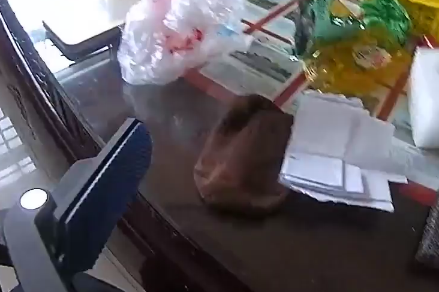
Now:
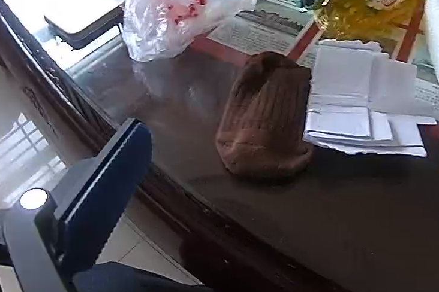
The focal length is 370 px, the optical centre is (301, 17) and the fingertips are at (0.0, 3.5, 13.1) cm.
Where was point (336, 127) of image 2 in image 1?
[310, 174]
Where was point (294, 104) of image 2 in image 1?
[273, 146]
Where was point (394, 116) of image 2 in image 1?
[367, 171]
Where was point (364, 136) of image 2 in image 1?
[336, 186]
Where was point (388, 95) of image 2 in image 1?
[364, 150]
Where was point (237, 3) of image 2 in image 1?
[232, 43]
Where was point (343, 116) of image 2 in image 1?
[318, 164]
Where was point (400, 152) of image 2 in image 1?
[369, 205]
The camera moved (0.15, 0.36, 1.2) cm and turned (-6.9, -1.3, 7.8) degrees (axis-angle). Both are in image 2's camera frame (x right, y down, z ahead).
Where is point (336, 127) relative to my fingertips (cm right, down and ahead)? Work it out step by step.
In image 1: (310, 174)
Lens distortion: too large to triangulate
Estimated depth ≈ 21.8 cm
Right of the camera ≈ 2.1 cm
Down from the camera ≈ 6.7 cm
Offset = (right, down, depth) - fingertips = (2.1, 6.7, 21.8) - (0.0, 3.5, 13.1) = (2.1, 3.2, 8.7) cm
Between the fingers? no
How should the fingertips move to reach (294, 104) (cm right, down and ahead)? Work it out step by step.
In image 1: (273, 146)
Lens distortion: small
Without the rotation = (273, 146) rotated by (6.9, 1.3, -7.8) degrees = (296, 100)
Shift in y = 100 - 104 = -4 px, too small to triangulate
Estimated depth ≈ 24.2 cm
Right of the camera = (x - centre x) * depth / focal length = (294 - 301) * 24.2 / 370 = -0.5 cm
Down from the camera = (y - centre y) * depth / focal length = (104 - 17) * 24.2 / 370 = 5.7 cm
Offset = (right, down, depth) - fingertips = (-0.5, 5.7, 24.2) - (0.0, 3.5, 13.1) = (-0.5, 2.2, 11.1) cm
Between the fingers? no
